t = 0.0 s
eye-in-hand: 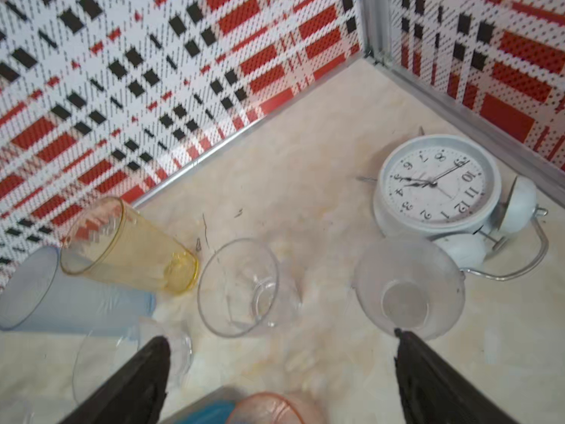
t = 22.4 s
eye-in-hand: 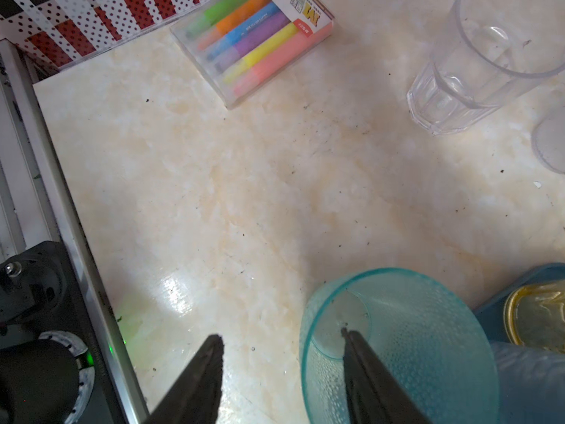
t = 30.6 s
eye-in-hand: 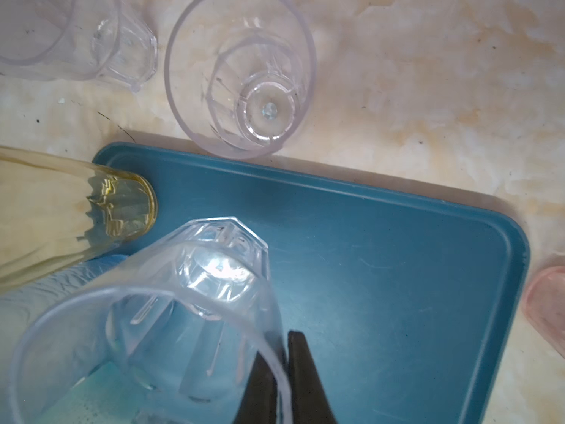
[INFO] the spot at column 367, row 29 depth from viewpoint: 20.7 cm
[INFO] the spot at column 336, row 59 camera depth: 21.3 cm
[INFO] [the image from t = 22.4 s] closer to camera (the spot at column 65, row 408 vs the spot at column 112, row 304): the spot at column 65, row 408
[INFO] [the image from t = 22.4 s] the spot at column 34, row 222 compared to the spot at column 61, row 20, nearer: the spot at column 34, row 222
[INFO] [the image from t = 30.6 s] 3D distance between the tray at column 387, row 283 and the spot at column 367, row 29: 19.8 cm
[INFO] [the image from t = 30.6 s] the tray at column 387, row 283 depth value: 22.3 cm
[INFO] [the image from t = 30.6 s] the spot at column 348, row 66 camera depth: 21.2 cm
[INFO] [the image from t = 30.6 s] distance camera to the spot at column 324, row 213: 22.4 cm
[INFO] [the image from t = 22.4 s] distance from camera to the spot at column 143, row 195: 23.6 cm
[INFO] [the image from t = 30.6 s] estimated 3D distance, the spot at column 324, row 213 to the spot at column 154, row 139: 17.2 cm
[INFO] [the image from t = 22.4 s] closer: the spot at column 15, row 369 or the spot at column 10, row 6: the spot at column 15, row 369
